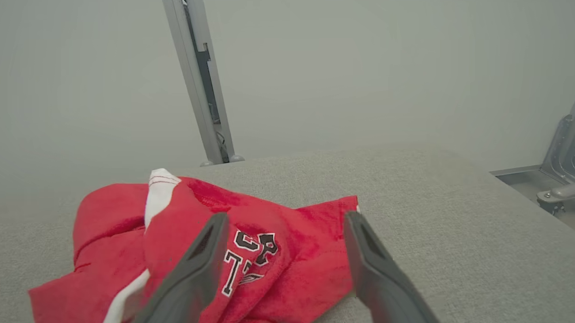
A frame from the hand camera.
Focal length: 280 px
Prompt: From the camera, how far is the spot at (250, 228)?
(a) 7.5 in (b) 3.8 in
Response: (a)

Prompt: What's the z-distance of the spot at (424, 154) from the camera?
(a) 7.2 in (b) 15.8 in
Response: (b)

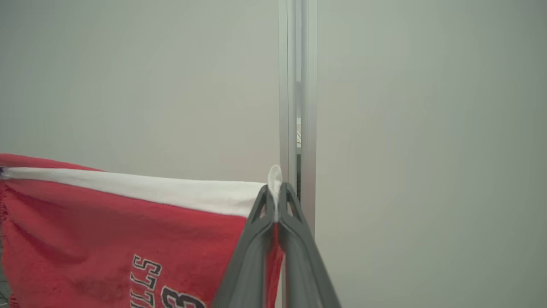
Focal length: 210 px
Prompt: From the camera, how far is the metal wall post @ (308, 85)?
(a) 8.6 in (b) 17.3 in
Response: (b)

Prompt: What's the z-distance of the spot at (103, 164) from the camera?
(a) 11.8 in (b) 6.1 in (c) 22.8 in
Response: (c)

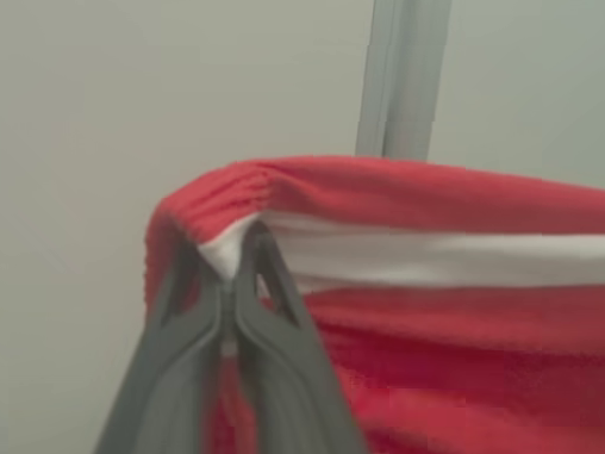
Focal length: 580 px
Prompt: From the camera, how far is the spot at (98, 142)?
(a) 41.3 in (b) 15.3 in (c) 25.1 in
Response: (b)

Prompt: What's the z-distance of the spot at (245, 29) from the camera?
(a) 16.5 in (b) 8.0 in
Response: (a)

